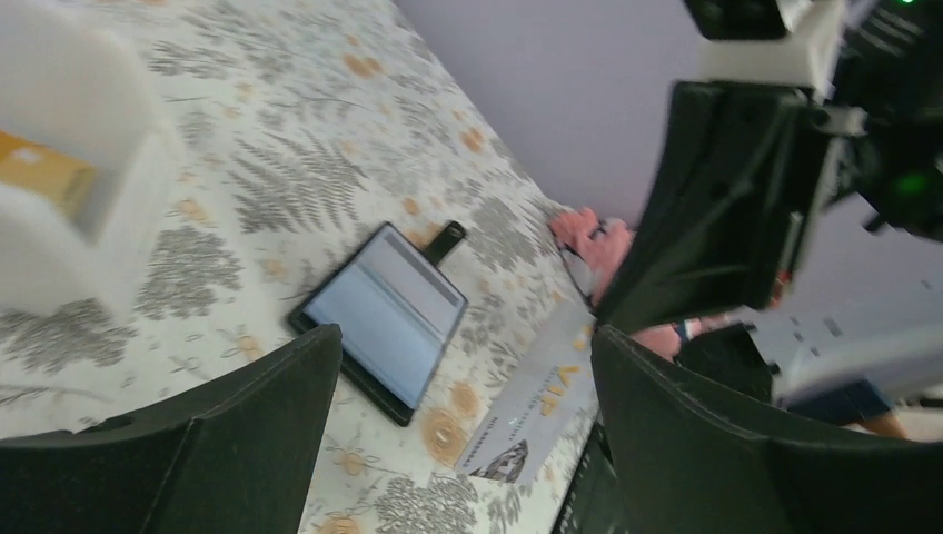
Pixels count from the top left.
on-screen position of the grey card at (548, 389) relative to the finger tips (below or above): below
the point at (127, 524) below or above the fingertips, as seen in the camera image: below
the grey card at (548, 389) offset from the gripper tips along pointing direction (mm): 13
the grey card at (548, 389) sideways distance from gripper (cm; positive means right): +3.5
